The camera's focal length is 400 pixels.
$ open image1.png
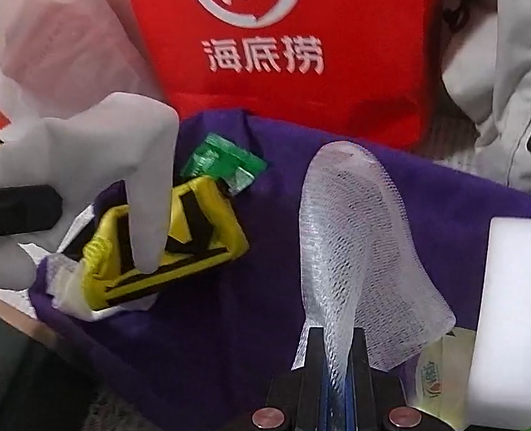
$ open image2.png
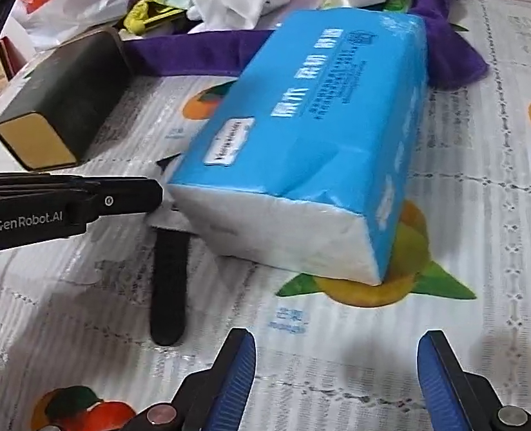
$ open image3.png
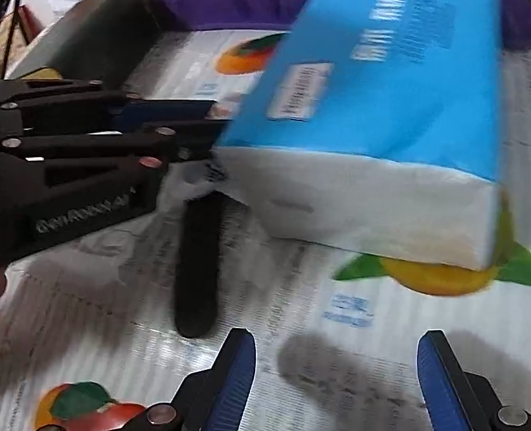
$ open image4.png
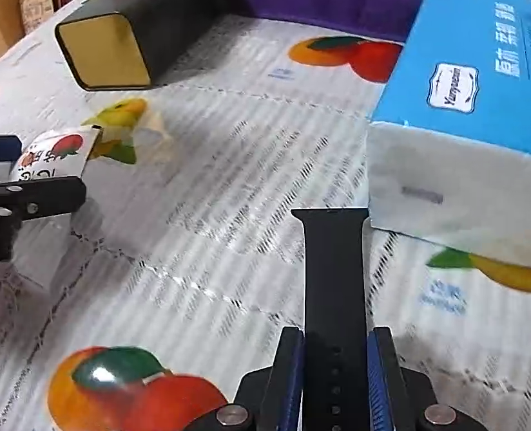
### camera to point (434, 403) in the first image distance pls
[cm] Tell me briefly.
Close to 14.9cm.

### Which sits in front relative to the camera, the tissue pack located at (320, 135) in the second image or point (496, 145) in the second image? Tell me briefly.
The tissue pack located at (320, 135) in the second image is closer to the camera.

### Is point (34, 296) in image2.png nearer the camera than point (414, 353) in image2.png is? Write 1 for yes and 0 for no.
0

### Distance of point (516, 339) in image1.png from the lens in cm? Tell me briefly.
Estimated at 11.0cm.

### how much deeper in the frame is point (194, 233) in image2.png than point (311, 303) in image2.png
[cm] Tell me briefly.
4.4cm farther.

